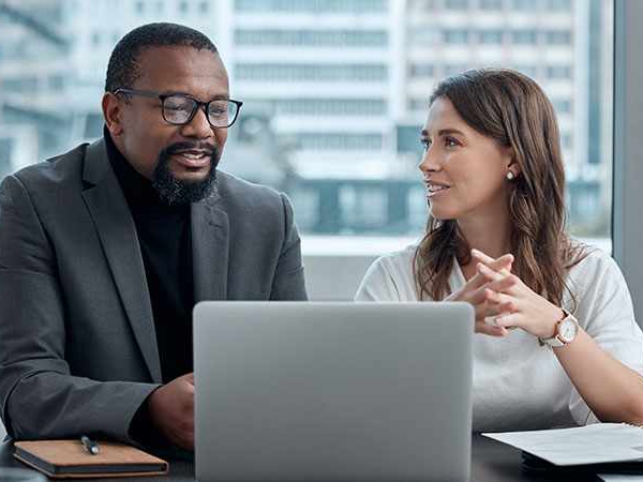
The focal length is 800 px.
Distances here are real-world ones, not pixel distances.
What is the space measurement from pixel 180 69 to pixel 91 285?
0.54 m

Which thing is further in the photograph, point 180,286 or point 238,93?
point 238,93

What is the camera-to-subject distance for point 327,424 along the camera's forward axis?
3.53 ft

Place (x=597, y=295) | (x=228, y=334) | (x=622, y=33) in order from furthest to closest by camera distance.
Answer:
(x=622, y=33)
(x=597, y=295)
(x=228, y=334)

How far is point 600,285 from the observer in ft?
6.22

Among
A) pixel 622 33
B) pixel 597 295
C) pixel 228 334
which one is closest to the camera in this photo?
pixel 228 334

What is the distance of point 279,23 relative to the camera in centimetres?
273

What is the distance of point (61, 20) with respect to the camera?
9.00 ft

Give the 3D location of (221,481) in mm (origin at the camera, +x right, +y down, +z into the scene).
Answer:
(-137, 330, 1094)

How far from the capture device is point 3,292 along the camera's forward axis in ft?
5.65

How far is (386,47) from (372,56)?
6 cm

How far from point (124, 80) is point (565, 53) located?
1.56 meters

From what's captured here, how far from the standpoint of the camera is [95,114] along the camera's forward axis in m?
2.77

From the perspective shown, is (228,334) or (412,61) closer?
(228,334)

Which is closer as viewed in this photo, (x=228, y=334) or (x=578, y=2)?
(x=228, y=334)

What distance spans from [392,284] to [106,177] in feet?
2.44

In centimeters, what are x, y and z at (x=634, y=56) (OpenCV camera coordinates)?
(97, -57, 246)

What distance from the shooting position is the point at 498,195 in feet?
6.73

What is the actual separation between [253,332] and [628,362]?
1028mm

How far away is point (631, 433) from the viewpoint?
138 cm

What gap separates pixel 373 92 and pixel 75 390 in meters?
1.63

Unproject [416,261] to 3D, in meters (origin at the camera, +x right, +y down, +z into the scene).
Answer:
(0.24, 0.05, 2.05)

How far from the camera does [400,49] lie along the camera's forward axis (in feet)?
9.08
